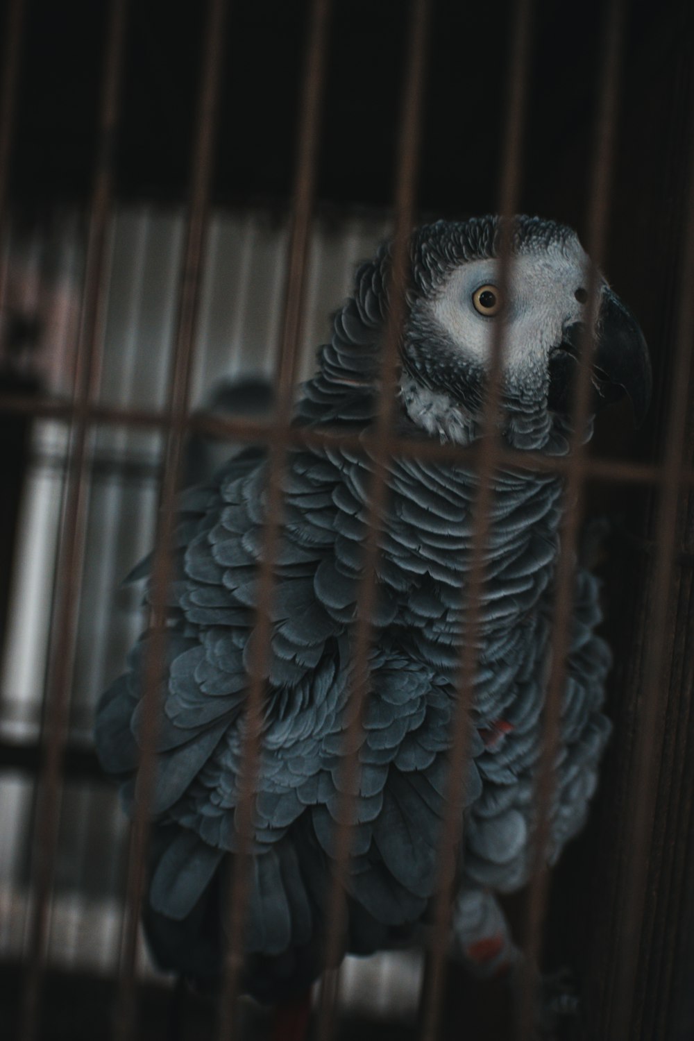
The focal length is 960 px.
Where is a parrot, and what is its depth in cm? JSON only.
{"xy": [394, 620], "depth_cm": 27.0}
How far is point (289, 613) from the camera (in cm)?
26.5
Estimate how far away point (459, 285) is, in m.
0.270
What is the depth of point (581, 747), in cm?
29.1
